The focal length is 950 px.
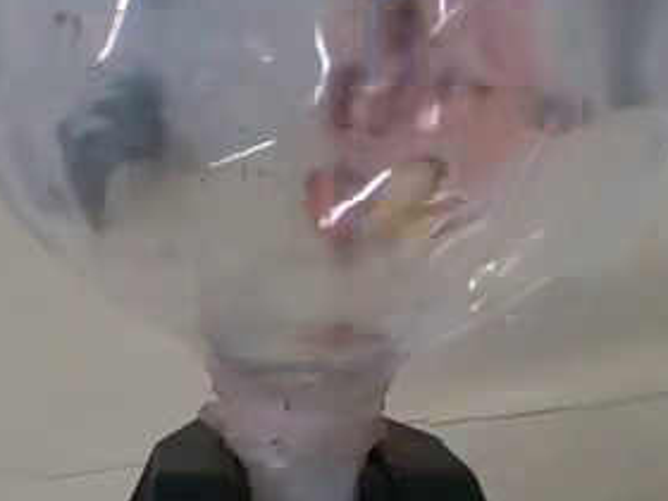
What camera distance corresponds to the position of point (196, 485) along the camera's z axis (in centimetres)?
7.3

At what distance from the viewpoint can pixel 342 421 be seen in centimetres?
7.9

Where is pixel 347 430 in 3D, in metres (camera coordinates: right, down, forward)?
(0.001, 0.015, 0.079)

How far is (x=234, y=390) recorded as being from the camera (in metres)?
0.079

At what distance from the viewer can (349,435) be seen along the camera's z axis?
7.9cm

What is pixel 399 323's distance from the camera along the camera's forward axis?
7.9cm

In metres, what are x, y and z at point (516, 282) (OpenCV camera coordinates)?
(0.015, 0.003, 0.082)

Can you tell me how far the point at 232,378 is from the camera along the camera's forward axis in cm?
7.9

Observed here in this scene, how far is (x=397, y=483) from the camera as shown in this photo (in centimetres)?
7.7

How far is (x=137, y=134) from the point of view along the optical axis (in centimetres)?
7.8

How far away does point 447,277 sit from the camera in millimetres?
79
